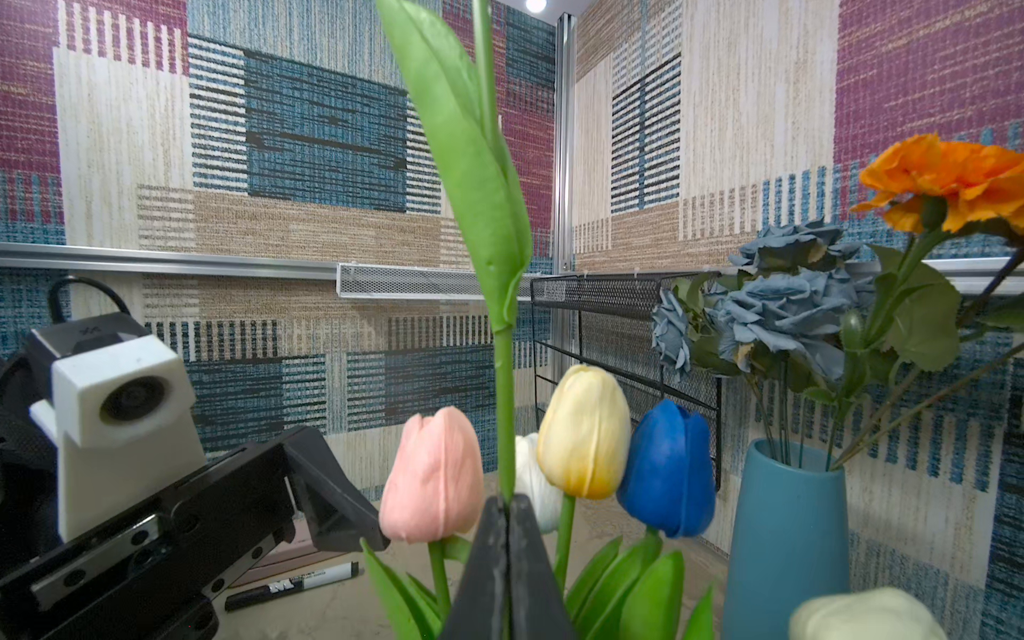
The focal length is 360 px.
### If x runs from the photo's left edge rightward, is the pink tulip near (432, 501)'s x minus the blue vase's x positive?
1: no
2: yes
1: no

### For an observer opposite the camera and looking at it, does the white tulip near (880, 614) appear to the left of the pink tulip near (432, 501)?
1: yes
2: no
1: yes

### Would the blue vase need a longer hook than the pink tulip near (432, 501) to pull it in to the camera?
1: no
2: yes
2: yes

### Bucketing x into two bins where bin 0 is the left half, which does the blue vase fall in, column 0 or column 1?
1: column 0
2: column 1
2: column 1

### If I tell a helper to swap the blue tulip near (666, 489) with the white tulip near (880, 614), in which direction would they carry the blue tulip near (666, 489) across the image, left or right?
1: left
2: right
2: right

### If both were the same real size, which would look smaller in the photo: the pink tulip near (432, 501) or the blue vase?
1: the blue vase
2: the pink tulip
1: the blue vase

